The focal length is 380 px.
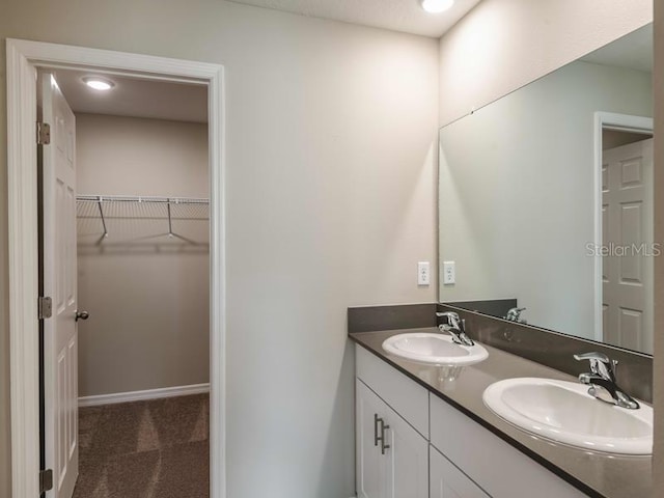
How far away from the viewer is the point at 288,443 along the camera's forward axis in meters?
1.82

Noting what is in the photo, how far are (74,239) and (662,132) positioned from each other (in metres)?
2.44

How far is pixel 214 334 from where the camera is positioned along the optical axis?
171 cm

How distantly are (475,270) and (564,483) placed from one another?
3.89 feet

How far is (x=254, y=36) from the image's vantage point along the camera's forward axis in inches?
69.1

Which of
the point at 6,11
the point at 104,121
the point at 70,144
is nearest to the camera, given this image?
the point at 6,11

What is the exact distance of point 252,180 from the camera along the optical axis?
1760 mm

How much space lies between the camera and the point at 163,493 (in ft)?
6.75

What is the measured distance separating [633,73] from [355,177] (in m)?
1.11

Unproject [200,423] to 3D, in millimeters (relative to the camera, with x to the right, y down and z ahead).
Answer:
(-973, 1296, 2852)

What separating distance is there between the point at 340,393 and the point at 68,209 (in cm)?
170

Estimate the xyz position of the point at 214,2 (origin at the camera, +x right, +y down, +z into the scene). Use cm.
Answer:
(-52, -109, 170)

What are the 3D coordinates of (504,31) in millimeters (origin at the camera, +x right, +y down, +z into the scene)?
(728, -916, 1620)

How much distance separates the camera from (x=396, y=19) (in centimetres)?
186

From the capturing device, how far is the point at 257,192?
5.81 ft

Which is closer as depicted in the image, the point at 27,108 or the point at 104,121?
the point at 27,108

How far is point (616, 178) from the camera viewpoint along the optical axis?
3.98ft

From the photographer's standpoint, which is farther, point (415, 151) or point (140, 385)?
point (140, 385)

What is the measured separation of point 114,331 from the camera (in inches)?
125

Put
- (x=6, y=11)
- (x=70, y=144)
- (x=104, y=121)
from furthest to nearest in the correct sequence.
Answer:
(x=104, y=121) → (x=70, y=144) → (x=6, y=11)

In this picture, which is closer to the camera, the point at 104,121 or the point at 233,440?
the point at 233,440

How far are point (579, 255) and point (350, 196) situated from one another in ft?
3.28

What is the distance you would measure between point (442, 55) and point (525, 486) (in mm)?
1939
